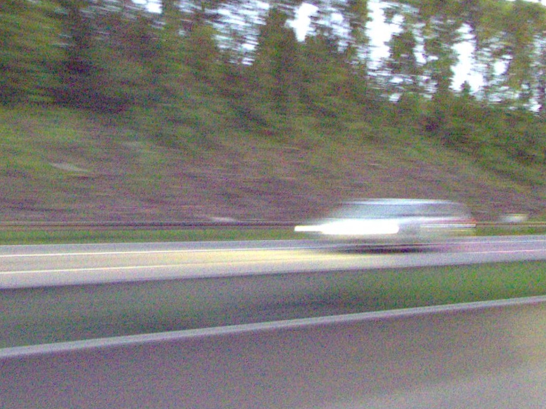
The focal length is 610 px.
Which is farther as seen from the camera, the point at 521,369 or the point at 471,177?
the point at 471,177

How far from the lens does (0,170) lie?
108ft

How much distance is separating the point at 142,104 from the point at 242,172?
1166 centimetres

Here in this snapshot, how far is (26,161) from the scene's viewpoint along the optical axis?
35.3 meters

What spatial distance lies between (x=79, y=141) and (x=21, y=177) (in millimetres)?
9222

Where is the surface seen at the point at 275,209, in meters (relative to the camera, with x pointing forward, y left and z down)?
(41.96, -0.08, 0.31)

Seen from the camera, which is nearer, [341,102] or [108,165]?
[108,165]

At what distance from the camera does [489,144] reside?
3244 inches

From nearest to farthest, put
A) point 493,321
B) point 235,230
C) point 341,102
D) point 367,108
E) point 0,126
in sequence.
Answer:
point 493,321 → point 235,230 → point 0,126 → point 341,102 → point 367,108

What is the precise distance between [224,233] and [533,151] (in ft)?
227

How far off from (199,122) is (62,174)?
2053 cm

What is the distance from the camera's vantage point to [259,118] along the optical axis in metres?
59.8

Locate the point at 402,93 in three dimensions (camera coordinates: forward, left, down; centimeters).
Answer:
(7823, -1542, -1304)

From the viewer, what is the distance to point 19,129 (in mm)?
40172

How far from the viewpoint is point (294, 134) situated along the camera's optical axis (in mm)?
60246

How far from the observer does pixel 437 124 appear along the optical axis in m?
84.2

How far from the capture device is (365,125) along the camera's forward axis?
70383 mm

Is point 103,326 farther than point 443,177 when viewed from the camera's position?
No

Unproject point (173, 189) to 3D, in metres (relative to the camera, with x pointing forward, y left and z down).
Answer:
(39.38, 6.55, -0.95)

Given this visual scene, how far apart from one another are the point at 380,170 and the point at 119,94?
25.9 meters

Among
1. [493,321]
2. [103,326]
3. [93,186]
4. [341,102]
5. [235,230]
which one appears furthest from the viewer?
[341,102]

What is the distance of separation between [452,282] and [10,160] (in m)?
34.5

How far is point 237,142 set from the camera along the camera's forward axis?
54.6 m
